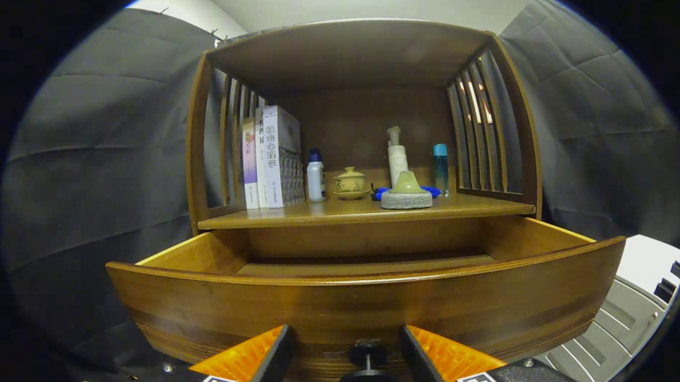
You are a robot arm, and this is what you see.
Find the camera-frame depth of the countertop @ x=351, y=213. 32.2 cm
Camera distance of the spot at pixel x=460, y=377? 5.9 cm
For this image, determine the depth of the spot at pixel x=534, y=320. 11.5 cm
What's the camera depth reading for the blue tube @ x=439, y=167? 54.7 cm
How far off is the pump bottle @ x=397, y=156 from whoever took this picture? 56.8 cm
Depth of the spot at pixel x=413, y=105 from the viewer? 63.9 cm
